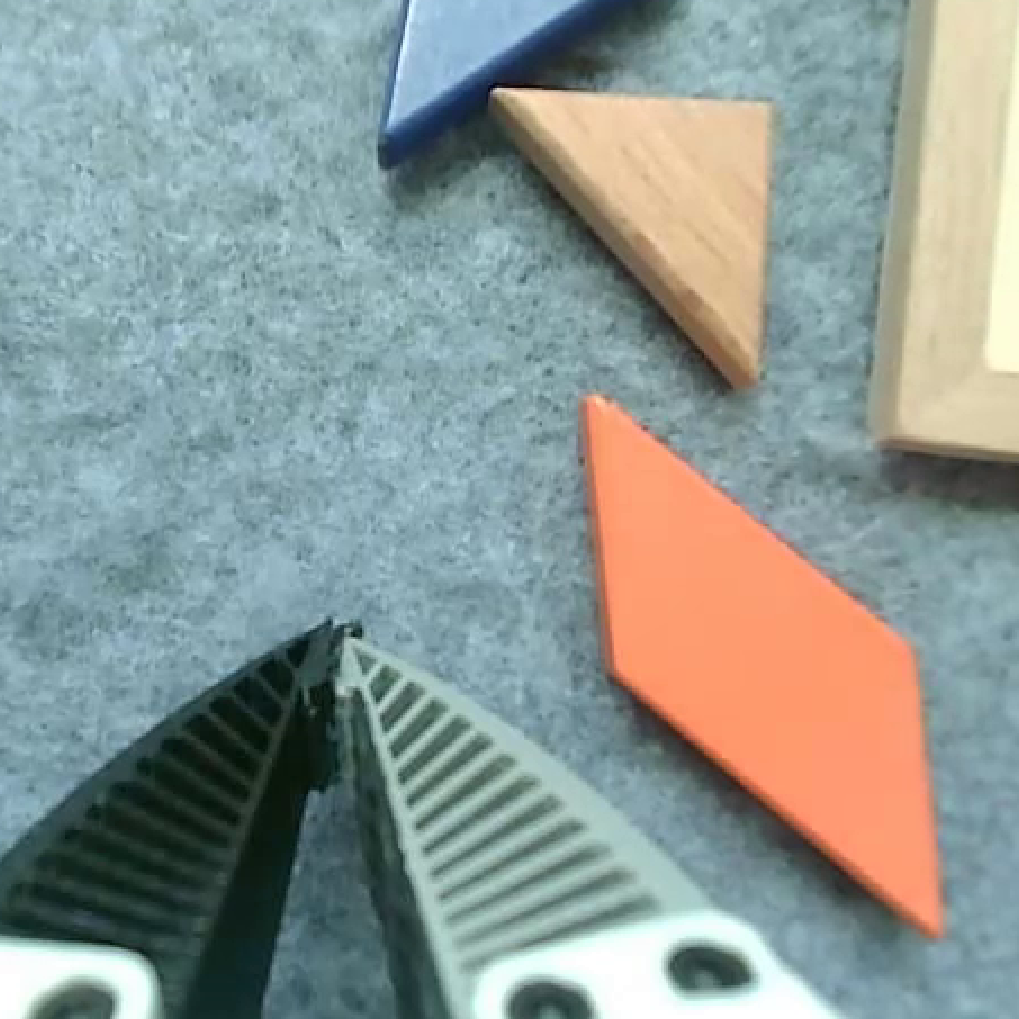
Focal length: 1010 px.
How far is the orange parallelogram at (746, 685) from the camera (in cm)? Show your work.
Actual span ≈ 2.5 cm
Endpoints: (696, 746), (832, 581)
Span in the image = √((832 − 696)² + (746 − 581)²) = 214 px
Depth = focal length × actual span / span in the image = 1010 × 2.5 / 214 = 11.8 cm
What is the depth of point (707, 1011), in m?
0.071
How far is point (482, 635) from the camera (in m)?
0.131
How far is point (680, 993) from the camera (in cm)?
7.3
